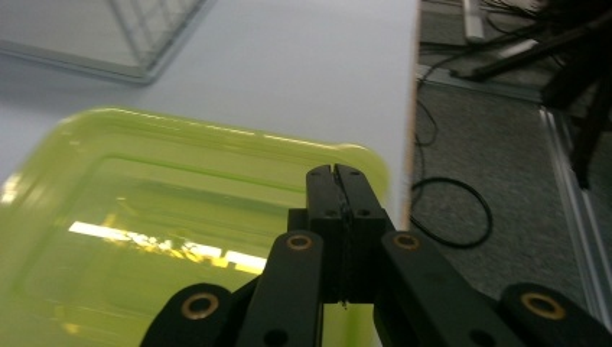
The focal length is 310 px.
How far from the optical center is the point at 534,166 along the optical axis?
0.972 metres

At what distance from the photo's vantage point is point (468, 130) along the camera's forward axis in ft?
3.398

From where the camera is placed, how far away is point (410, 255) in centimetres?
6.7

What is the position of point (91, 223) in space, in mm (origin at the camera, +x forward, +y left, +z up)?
(172, 118, -28)

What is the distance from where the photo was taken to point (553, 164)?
3.225ft

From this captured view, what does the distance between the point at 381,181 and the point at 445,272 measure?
5.29 inches

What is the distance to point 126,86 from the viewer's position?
0.227 metres

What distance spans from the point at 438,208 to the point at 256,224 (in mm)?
813

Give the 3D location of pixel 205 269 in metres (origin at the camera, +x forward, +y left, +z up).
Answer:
(0.161, 0.051, -0.050)

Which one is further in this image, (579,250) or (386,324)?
(579,250)

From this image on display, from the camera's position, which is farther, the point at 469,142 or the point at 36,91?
the point at 469,142

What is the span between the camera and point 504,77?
1.163 metres

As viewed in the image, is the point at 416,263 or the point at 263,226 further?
the point at 263,226

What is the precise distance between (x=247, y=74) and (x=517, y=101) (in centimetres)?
121.2

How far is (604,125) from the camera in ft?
2.861

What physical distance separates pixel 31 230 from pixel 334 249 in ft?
0.592

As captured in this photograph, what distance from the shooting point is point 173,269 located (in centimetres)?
16.0

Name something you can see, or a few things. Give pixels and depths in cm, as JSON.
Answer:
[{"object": "lid", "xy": [179, 223], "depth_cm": 17.3}]
